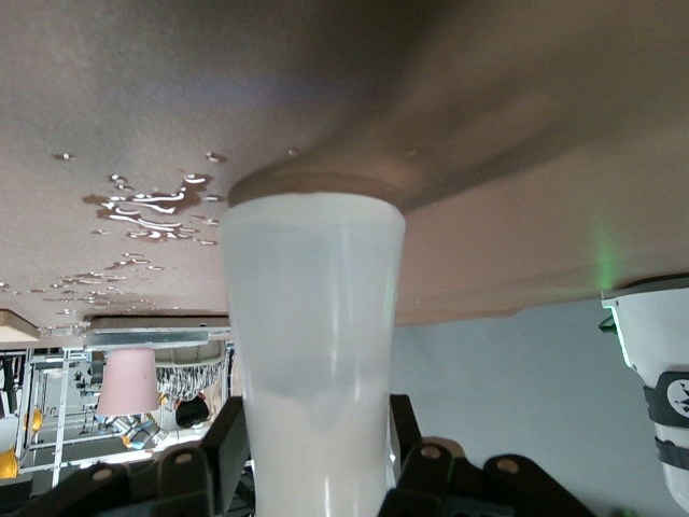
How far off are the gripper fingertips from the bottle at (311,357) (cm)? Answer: 5
